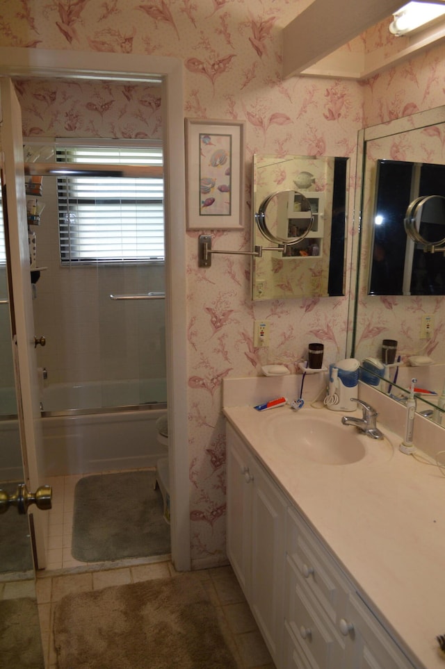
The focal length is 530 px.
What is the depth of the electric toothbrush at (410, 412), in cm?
176.9
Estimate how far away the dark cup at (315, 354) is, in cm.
228.1
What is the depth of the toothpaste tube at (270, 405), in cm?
223.2
